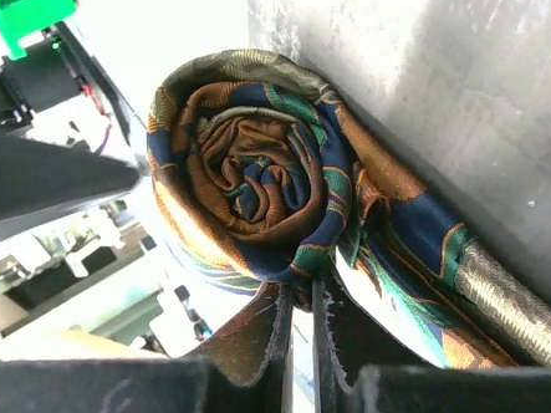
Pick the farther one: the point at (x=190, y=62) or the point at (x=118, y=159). I'd go with the point at (x=118, y=159).
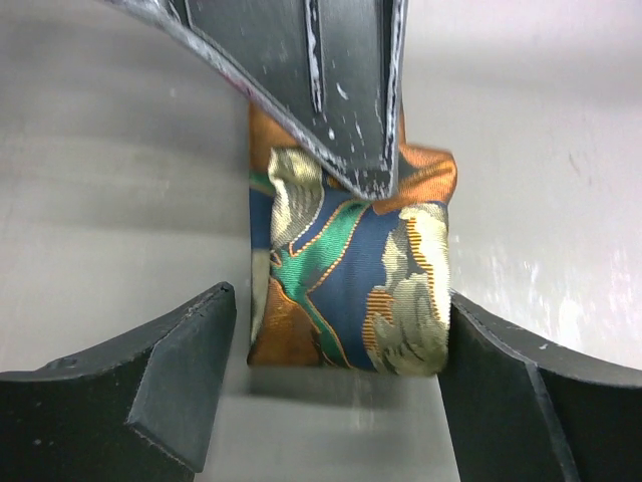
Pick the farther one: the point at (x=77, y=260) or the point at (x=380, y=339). I'd go with the point at (x=77, y=260).
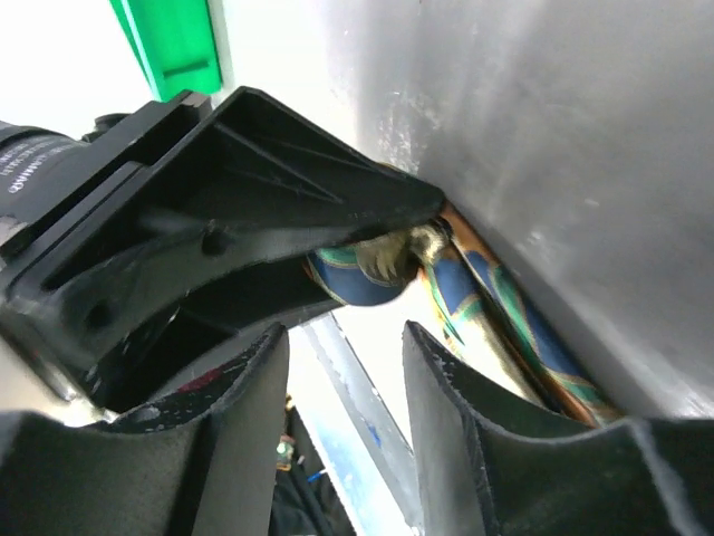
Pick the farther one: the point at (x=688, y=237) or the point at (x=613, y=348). I'd go with the point at (x=613, y=348).
